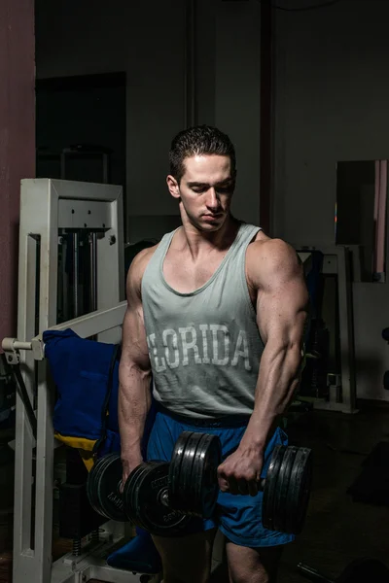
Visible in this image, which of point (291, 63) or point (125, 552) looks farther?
point (291, 63)

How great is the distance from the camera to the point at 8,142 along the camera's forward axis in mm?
2383

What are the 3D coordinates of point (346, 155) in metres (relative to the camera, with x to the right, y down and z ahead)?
(1.03, -0.92, 5.00)

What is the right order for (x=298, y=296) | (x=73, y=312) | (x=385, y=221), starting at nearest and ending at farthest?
(x=298, y=296), (x=73, y=312), (x=385, y=221)

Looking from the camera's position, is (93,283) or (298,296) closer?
(298,296)

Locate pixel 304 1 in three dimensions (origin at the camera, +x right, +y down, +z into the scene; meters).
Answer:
(0.75, -1.98, 5.04)

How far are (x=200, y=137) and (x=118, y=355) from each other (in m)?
0.68

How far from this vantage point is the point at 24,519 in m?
2.35

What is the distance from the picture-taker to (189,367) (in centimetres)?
184

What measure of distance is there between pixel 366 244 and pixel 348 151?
0.64 m

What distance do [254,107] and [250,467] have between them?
366cm

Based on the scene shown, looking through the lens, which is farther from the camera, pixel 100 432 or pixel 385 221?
pixel 385 221

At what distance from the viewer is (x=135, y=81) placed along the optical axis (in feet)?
17.7

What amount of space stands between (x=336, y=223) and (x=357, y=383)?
110 cm

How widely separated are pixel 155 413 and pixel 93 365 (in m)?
0.22

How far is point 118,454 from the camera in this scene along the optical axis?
2.00m

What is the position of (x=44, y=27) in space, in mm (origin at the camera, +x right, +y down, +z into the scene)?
(-1151, -2022, 5668)

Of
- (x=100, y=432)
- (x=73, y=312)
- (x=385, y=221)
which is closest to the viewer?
(x=100, y=432)

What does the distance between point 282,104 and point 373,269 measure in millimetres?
1336

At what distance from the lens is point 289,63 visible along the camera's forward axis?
5145mm

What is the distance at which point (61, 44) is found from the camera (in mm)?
5598

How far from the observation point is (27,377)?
2.32 m

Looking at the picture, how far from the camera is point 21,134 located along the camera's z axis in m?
2.44
